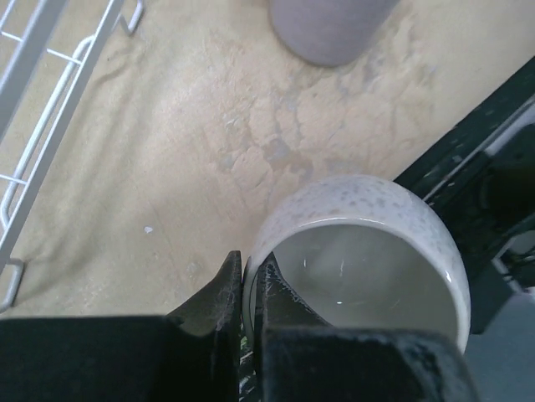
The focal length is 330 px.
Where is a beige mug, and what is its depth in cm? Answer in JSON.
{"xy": [364, 251], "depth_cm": 16.1}
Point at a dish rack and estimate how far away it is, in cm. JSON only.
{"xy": [15, 79], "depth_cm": 14.5}
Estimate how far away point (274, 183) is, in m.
0.278
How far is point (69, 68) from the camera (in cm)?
24.6
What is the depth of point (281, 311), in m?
0.081
